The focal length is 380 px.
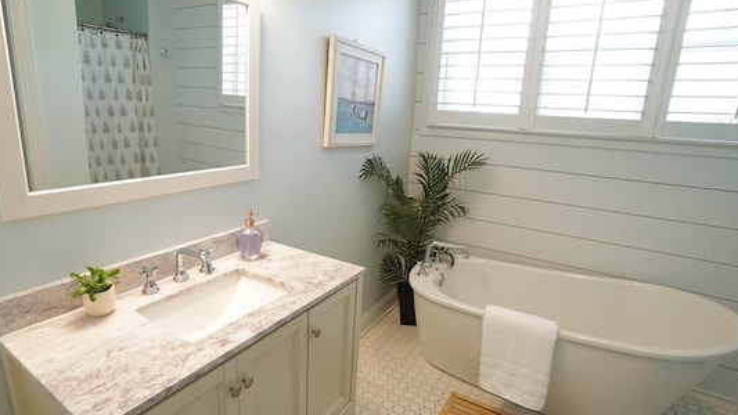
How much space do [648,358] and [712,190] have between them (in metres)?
1.10

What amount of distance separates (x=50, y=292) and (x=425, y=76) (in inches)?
99.9

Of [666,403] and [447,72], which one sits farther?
[447,72]

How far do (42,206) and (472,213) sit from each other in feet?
8.12

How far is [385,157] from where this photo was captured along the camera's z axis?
2.67 meters

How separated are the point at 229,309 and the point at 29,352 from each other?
1.96 ft

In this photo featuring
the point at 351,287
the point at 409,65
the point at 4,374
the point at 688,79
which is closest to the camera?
the point at 4,374

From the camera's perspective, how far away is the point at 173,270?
1334 mm

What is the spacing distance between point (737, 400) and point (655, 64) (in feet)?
6.40

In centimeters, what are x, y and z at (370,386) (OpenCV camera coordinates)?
(0, 101, 214)

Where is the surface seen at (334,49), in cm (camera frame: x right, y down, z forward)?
(-18, -79, 190)

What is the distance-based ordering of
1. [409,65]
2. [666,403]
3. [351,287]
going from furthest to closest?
[409,65]
[666,403]
[351,287]

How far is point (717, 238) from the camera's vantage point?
221 centimetres

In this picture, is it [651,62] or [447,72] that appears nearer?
[651,62]

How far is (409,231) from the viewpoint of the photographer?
2.59 meters

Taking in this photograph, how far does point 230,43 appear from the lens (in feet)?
4.77

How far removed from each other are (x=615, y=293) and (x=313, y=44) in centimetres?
226

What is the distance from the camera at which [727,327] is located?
1.96 metres

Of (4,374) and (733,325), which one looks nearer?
(4,374)

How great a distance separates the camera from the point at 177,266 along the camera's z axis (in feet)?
4.33

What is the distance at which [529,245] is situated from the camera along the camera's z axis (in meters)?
2.71

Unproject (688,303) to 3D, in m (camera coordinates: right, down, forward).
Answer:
(1.75, 0.53, 2.20)

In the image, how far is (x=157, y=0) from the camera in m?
1.22
